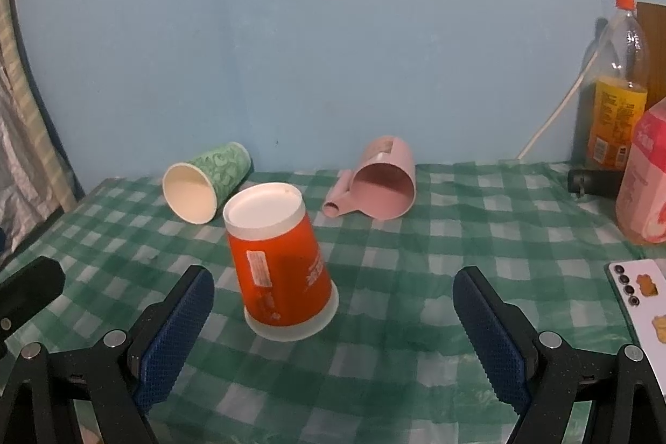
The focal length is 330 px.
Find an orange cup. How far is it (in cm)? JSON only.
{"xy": [284, 264], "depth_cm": 22.4}
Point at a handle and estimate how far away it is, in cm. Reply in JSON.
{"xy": [339, 197], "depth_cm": 38.8}
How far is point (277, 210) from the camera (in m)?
0.227
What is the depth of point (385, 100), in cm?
45.3
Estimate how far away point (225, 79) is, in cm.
46.9
